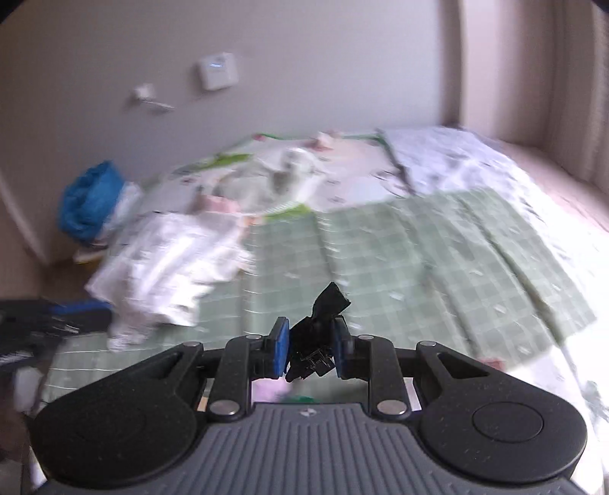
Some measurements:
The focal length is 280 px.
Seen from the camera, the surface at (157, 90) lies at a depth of 102 cm.
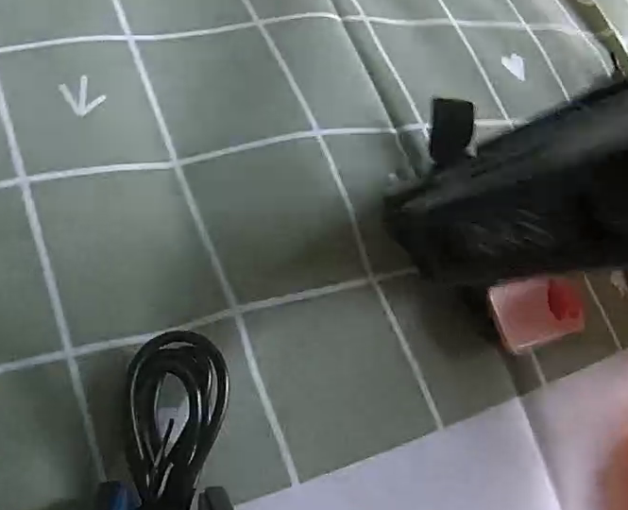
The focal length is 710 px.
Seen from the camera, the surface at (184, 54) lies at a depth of 22 cm.
